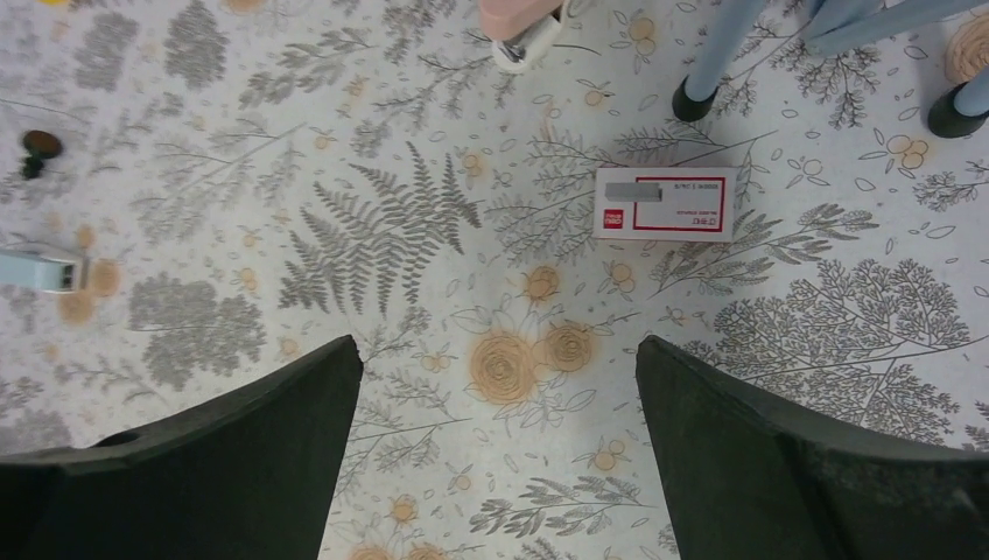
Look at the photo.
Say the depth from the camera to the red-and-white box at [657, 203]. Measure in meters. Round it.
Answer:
The depth is 0.26m.
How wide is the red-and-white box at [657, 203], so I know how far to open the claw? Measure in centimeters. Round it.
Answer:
Approximately 4cm.
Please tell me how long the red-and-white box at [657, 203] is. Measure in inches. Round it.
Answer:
close to 3in
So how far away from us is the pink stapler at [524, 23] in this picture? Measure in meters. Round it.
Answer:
Around 0.25m.
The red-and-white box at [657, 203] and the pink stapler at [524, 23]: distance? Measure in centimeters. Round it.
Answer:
Roughly 11cm.
